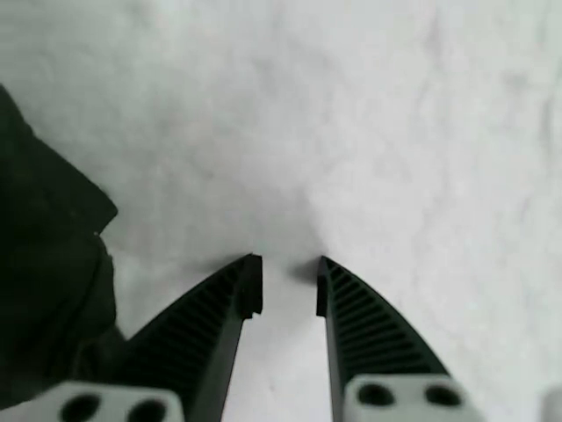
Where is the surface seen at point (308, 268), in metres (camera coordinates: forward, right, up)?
(0.145, 0.010, -0.021)

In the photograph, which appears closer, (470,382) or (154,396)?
(154,396)

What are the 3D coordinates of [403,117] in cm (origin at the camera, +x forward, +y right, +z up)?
(13.2, 4.1, 3.1)

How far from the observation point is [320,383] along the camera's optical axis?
0.160 metres

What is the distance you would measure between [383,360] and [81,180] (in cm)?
9.7

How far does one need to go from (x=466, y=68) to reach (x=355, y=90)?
3.8 centimetres

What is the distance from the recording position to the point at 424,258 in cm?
14.9

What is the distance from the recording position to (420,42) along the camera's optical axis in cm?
12.6

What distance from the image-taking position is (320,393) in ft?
0.529

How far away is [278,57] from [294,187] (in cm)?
4.1

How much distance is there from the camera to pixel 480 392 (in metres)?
0.171

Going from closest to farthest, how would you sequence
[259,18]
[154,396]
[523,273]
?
[154,396], [259,18], [523,273]

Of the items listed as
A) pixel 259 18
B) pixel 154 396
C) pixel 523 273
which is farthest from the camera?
pixel 523 273

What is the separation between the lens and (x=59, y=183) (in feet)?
0.373

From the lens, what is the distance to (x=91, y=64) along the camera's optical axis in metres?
0.117

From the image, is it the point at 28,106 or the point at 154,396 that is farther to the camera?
the point at 28,106

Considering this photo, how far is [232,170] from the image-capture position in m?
0.131

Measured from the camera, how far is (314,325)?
15.2 cm

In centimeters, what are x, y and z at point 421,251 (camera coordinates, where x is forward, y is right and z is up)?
(14.8, 5.2, -1.5)

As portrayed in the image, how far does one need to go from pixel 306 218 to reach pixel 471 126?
64 millimetres

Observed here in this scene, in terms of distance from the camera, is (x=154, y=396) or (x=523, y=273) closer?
(x=154, y=396)

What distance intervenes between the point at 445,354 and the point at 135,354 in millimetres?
130
